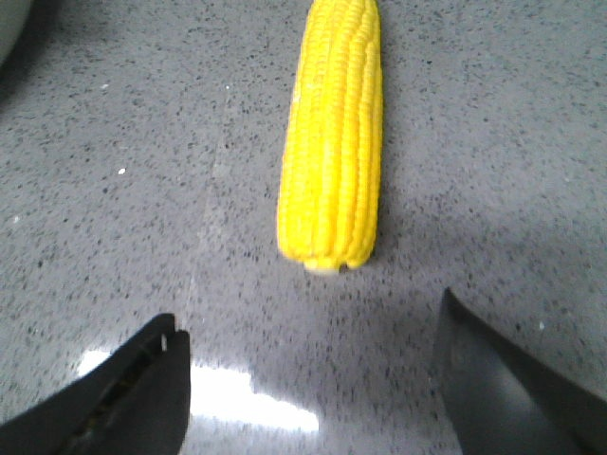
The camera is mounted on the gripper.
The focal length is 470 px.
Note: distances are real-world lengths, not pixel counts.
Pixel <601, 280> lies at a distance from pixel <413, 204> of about 10.3 centimetres.
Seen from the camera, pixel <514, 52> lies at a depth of 28.3 centimetres.
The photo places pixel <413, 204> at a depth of 26.4 centimetres.
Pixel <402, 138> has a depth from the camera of 27.4 centimetres.
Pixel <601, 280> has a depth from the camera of 24.7 centimetres.
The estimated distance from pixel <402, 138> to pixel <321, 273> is 9.2 centimetres.
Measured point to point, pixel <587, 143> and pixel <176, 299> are 24.6 centimetres apart.
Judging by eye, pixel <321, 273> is 25.8 centimetres from the camera.
